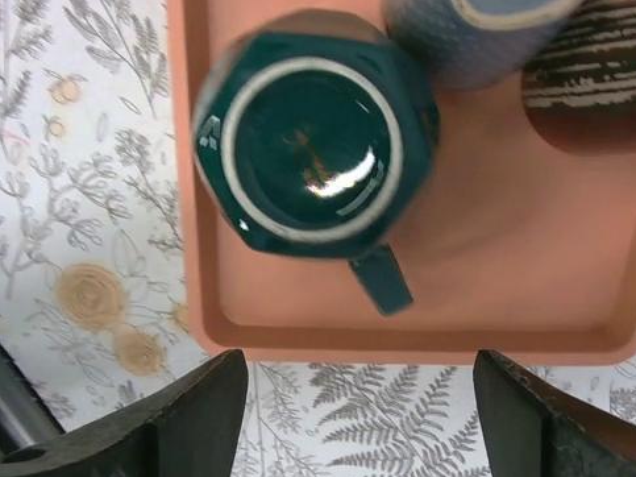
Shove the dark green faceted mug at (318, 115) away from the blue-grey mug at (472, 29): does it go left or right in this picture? left
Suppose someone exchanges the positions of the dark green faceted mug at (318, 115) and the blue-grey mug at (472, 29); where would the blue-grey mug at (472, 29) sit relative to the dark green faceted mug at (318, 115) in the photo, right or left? left
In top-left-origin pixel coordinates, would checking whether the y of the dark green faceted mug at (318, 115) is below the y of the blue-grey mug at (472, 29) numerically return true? no
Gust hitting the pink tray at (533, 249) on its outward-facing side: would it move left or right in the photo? left
